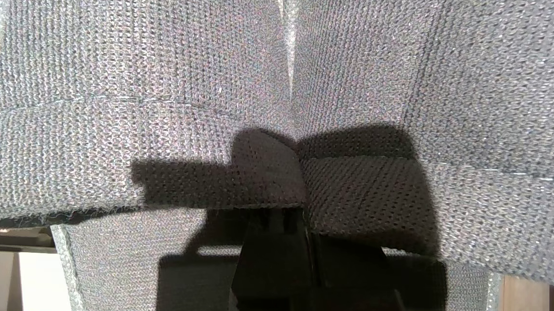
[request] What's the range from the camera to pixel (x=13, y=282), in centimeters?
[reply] 32.9 cm
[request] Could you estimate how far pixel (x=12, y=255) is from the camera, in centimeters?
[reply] 32.8 cm
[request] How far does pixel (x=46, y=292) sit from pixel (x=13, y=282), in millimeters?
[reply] 35 mm
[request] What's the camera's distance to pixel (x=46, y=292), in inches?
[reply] 13.1 in
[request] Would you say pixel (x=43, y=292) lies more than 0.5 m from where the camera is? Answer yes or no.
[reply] no
